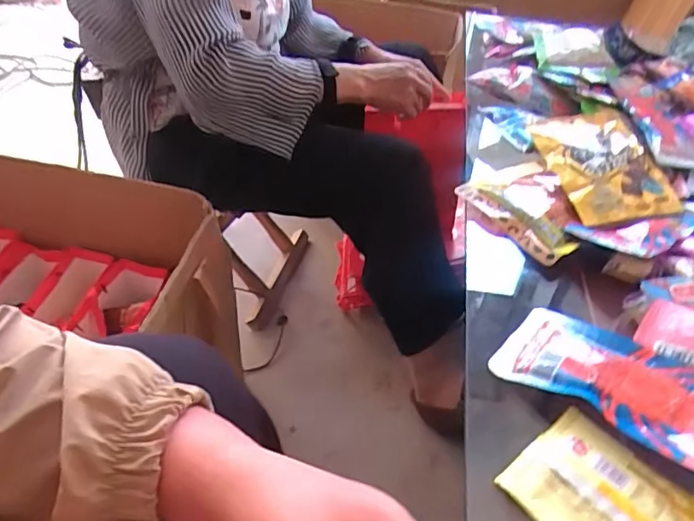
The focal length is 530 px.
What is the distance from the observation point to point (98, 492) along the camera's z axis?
0.891 feet

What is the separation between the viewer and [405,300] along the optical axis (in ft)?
3.776

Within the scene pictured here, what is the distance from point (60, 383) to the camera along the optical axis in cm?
30.8

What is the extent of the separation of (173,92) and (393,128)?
0.361m

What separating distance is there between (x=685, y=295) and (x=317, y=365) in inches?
27.42

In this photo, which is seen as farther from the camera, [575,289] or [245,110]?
[245,110]

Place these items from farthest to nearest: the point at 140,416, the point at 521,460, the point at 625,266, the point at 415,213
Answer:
the point at 415,213, the point at 625,266, the point at 521,460, the point at 140,416

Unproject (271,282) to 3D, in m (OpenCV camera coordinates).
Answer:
(-0.168, 0.049, 1.198)

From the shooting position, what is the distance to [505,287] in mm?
1128

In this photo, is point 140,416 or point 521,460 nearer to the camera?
point 140,416

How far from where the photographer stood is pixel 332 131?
788mm

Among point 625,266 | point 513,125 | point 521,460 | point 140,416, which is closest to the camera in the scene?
point 140,416

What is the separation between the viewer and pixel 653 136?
673 millimetres

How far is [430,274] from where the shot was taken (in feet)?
3.549

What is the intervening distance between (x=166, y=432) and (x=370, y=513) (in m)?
0.113

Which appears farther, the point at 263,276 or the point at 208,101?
the point at 263,276

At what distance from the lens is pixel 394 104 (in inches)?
33.35

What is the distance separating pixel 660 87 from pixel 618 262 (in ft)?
1.365

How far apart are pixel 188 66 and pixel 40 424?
0.571 meters

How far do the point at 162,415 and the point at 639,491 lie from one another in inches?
13.29

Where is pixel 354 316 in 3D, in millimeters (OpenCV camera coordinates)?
(18, 121, 1145)

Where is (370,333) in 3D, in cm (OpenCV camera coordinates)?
(5.0, 15.5, 111.9)

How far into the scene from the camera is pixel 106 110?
879 millimetres
